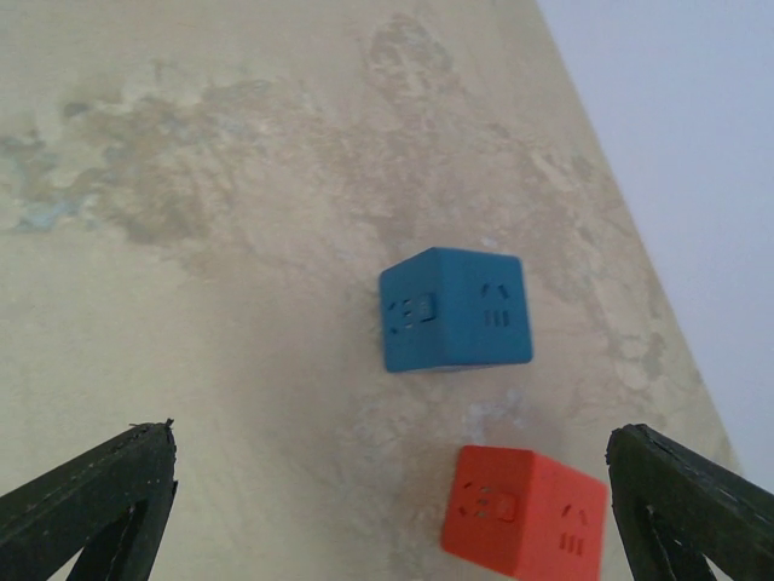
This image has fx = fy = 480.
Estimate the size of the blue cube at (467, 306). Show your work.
Actual size ≈ 7.9 cm
Endpoints: (381, 313), (525, 303)
Size in pixels = √((525 - 381)² + (313 - 303)²) = 144 px
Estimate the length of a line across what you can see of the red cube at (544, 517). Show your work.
Actual size ≈ 8.2 cm
Endpoints: (449, 507), (604, 524)
Size in pixels = √((604 - 449)² + (524 - 507)²) = 156 px
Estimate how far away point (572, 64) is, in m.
0.44
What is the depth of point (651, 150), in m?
0.41
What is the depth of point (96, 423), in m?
0.19
